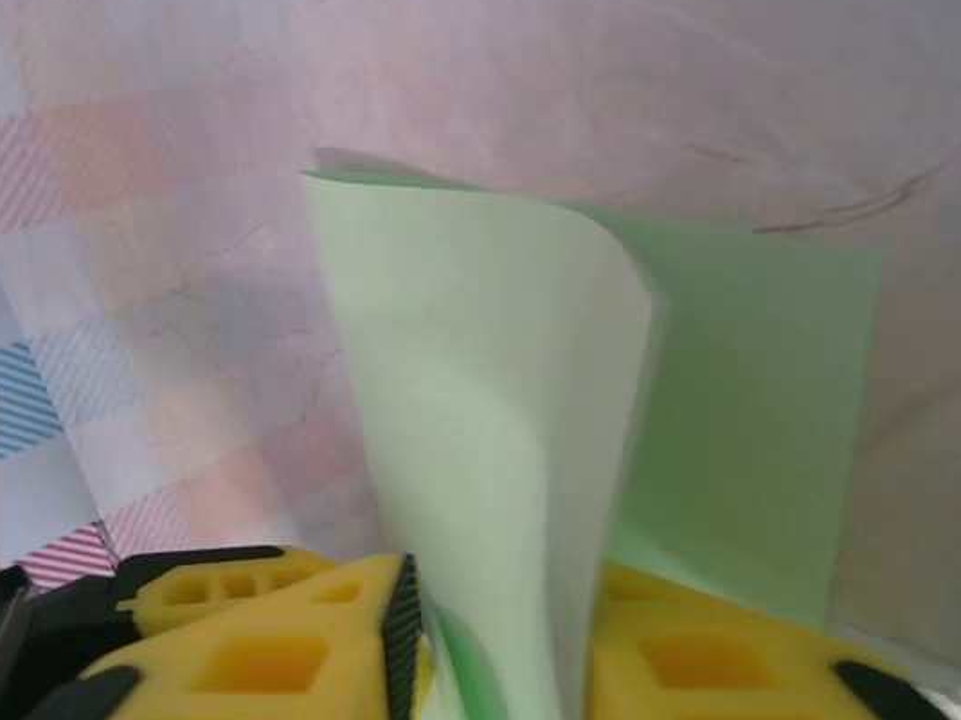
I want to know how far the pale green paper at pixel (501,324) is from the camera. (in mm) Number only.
109

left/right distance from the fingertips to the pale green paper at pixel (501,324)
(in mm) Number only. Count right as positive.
3

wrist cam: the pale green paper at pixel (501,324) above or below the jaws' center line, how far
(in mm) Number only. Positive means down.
-24

